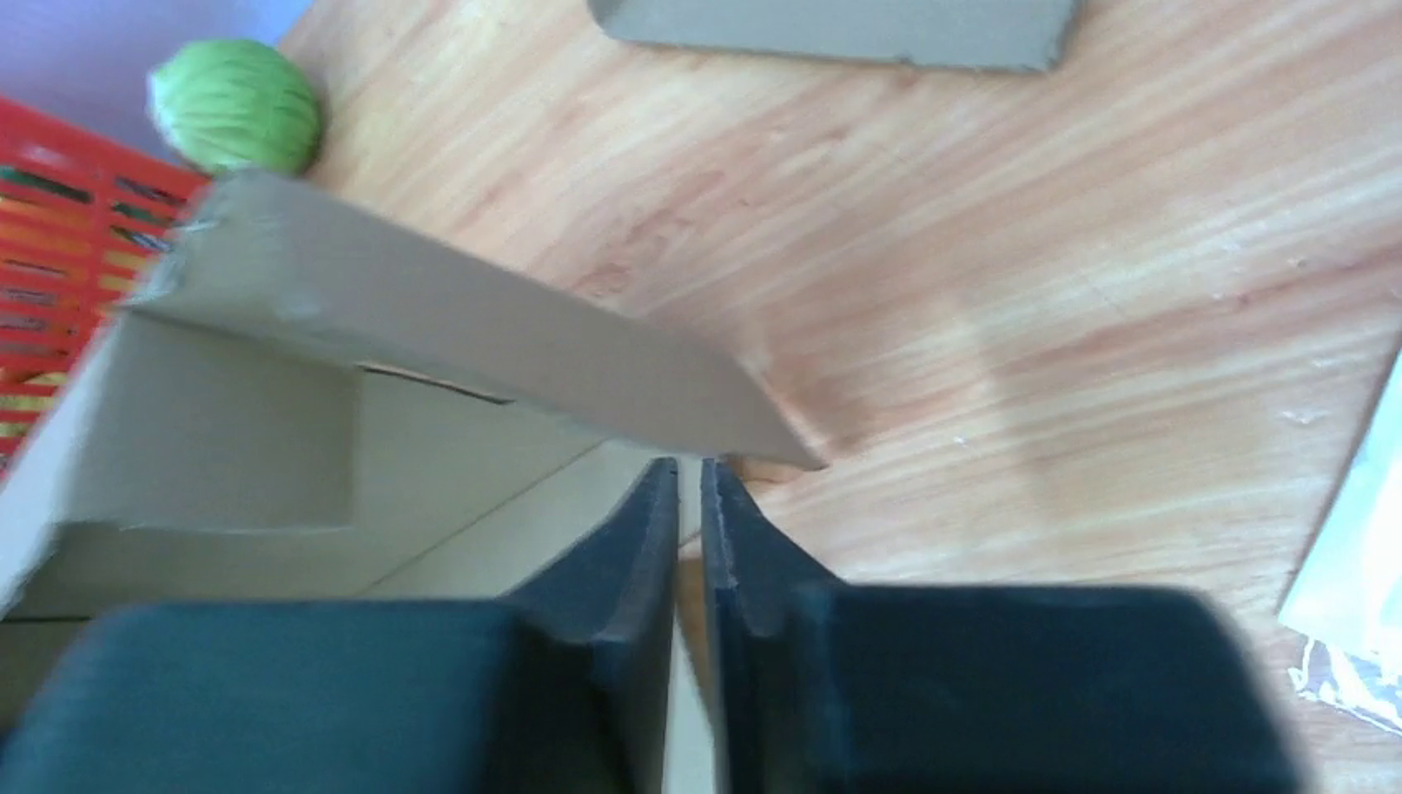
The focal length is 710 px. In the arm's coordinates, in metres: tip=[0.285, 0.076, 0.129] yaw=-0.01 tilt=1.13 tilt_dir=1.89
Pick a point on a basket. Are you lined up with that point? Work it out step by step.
Basket: at (95, 199)
Where the gripper would land if it went straight down: (875, 487)
Error right in the picture: about -0.411 m
Error up in the picture: about 0.171 m
Picture right, in the arm's axes = (cos(yaw), sin(yaw)) = (cos(-0.01), sin(-0.01)) = (1.000, -0.010)
Picture up, in the arm's axes = (-sin(yaw), cos(yaw)) = (0.010, 1.000)
Move = error right * picture right + error up * picture up = -0.411 * (1.000, -0.010) + 0.171 * (0.010, 1.000) = (-0.409, 0.175) m
Target = tip + move = (0.285, 0.076) + (-0.409, 0.175) = (-0.124, 0.251) m
Length of the move = sqrt((-0.409)^2 + 0.175^2) = 0.445 m
Lined up (within 0.02 m)? 0.445 >= 0.02, so no
